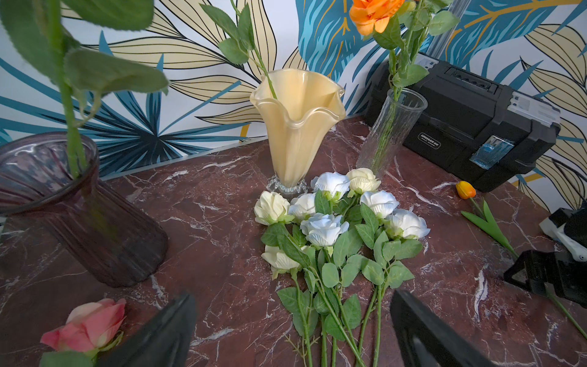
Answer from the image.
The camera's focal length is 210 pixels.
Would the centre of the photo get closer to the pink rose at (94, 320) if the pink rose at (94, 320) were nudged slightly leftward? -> No
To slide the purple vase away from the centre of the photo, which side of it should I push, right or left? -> Right
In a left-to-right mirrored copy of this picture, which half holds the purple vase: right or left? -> Right
